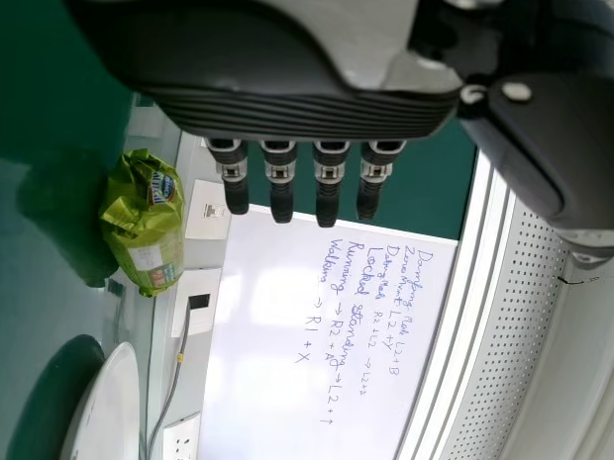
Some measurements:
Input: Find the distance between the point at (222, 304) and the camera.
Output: Estimated at 60.6 centimeters.
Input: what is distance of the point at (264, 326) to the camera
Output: About 63.5 centimeters from the camera.
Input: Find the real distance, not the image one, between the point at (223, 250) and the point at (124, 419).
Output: 30.2 centimeters or so.
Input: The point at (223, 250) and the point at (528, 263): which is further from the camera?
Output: The point at (528, 263), by depth.
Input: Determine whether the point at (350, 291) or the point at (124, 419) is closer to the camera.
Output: The point at (124, 419) is in front.
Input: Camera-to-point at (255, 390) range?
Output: It's roughly 64.8 centimeters from the lens.
